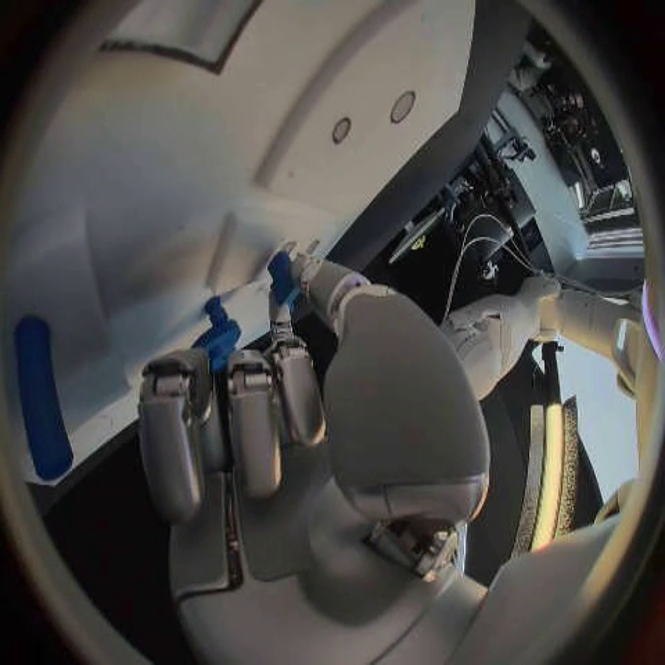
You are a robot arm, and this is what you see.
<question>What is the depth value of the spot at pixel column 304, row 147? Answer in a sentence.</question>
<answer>The range from the camera to the spot at pixel column 304, row 147 is 74 mm.</answer>
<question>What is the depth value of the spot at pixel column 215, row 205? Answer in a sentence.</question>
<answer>The range from the camera to the spot at pixel column 215, row 205 is 71 mm.</answer>
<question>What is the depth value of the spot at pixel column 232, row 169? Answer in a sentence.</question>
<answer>The range from the camera to the spot at pixel column 232, row 169 is 63 mm.</answer>
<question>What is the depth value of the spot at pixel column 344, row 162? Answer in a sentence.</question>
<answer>The range from the camera to the spot at pixel column 344, row 162 is 104 mm.</answer>
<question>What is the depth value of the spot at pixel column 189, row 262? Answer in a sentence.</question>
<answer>The range from the camera to the spot at pixel column 189, row 262 is 82 mm.</answer>
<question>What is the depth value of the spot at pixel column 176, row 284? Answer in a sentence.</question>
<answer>The range from the camera to the spot at pixel column 176, row 284 is 85 mm.</answer>
